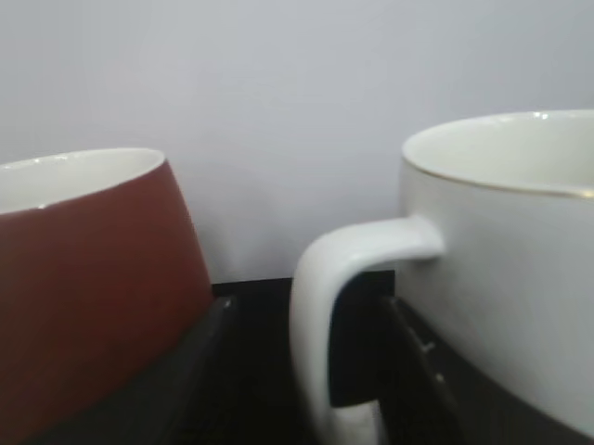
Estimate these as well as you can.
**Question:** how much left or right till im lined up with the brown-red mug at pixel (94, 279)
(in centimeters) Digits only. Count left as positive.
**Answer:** 5.8

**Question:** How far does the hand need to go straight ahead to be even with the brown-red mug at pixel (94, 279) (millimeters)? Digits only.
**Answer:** 8

